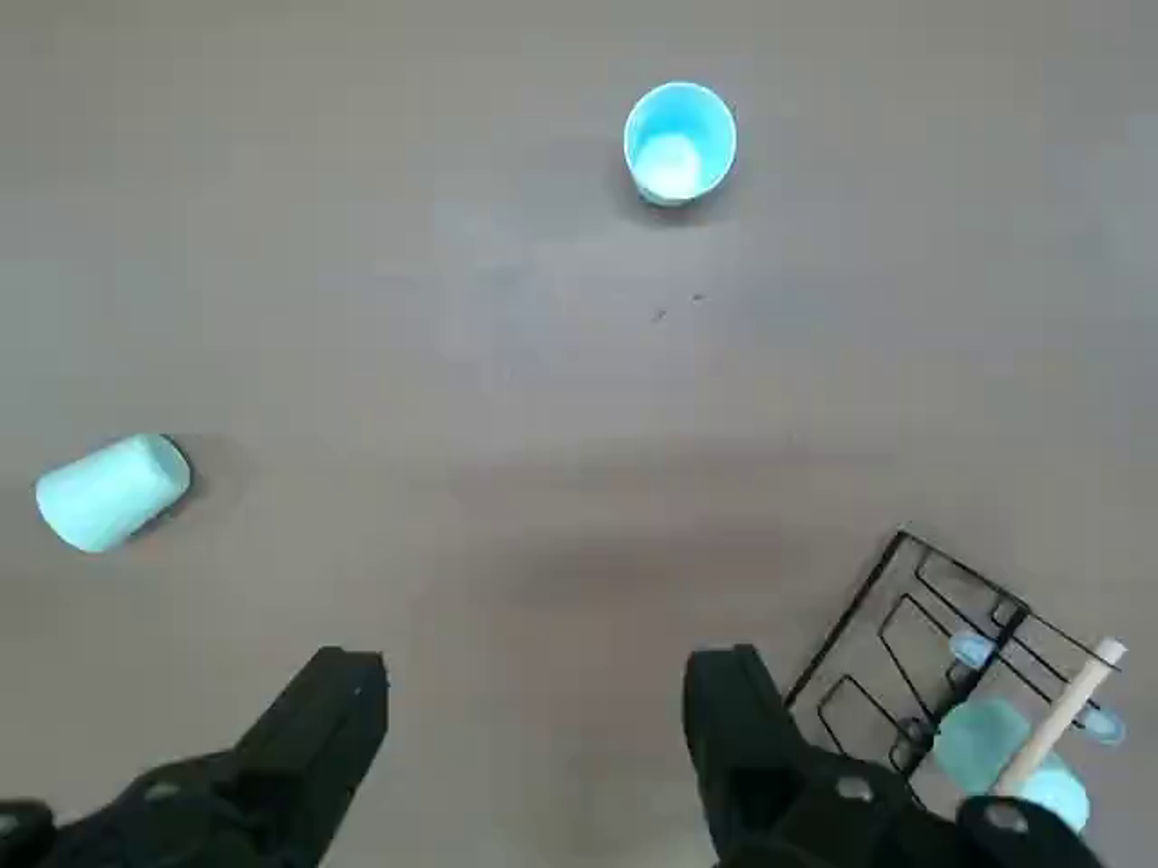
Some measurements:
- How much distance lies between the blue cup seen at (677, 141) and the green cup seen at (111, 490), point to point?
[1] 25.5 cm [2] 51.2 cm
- [2]
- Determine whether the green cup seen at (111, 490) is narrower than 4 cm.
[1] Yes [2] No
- [2]
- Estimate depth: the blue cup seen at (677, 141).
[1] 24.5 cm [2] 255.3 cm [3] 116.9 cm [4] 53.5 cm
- [4]
